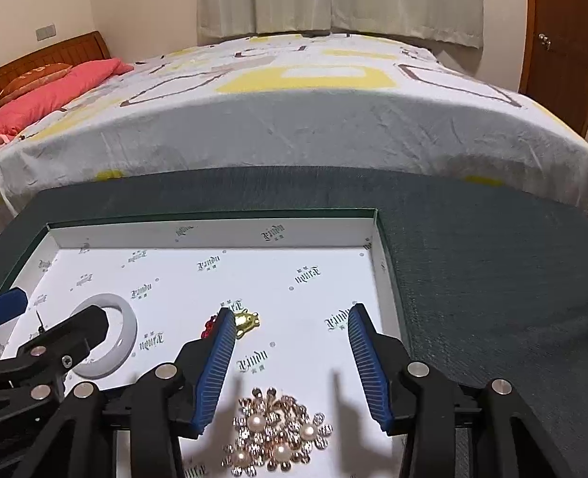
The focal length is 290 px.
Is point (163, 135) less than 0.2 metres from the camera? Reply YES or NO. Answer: NO.
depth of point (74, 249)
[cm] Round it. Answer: About 24 centimetres from the camera.
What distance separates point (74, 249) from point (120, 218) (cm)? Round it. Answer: Somewhere around 9 centimetres.
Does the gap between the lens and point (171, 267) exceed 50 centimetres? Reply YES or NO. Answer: NO.
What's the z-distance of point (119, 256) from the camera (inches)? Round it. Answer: Somewhere near 9 inches.
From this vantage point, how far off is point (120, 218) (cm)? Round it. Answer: That's 22 centimetres.
